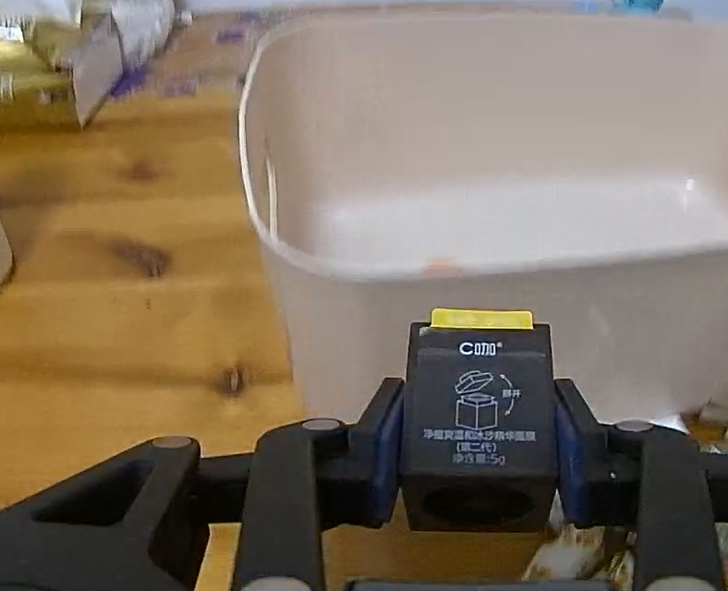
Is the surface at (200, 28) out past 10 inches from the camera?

yes

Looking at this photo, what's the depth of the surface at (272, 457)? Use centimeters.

9.6 centimeters

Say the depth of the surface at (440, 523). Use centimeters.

13.9 centimeters

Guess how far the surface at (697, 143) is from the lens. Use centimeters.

39.3 centimeters

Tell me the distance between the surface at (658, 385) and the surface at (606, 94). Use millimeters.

201 millimeters

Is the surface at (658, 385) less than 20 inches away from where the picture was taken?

yes

